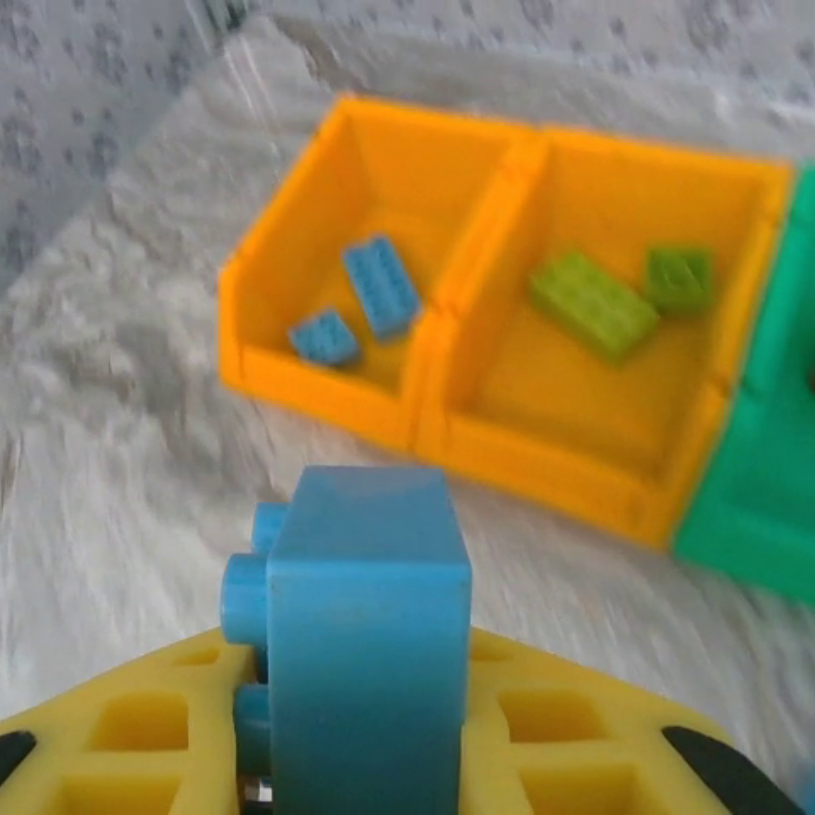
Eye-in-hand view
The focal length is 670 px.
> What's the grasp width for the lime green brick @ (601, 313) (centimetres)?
3.6
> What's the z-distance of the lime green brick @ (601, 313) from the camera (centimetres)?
34.7
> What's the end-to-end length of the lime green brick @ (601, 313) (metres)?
0.066
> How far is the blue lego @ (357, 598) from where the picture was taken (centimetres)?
6.3
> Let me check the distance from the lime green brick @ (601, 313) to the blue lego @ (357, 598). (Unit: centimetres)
32.3
